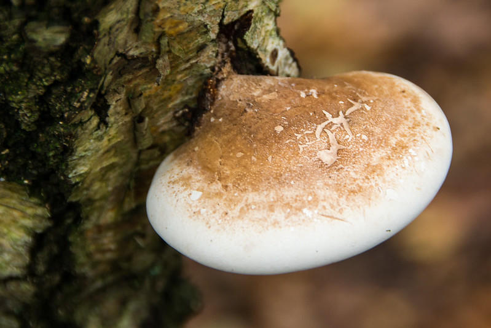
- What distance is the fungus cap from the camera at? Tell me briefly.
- From where the picture was taken, the fungus cap is about 15.5 cm away.
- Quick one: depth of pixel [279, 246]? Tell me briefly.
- The depth of pixel [279, 246] is 14.6 cm.
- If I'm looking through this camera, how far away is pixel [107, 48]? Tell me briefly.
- The estimated depth of pixel [107, 48] from the camera is 15.3 cm.
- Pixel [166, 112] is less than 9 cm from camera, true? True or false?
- False.
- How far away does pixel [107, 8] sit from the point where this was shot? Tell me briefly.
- From where the picture was taken, pixel [107, 8] is about 14.6 cm away.
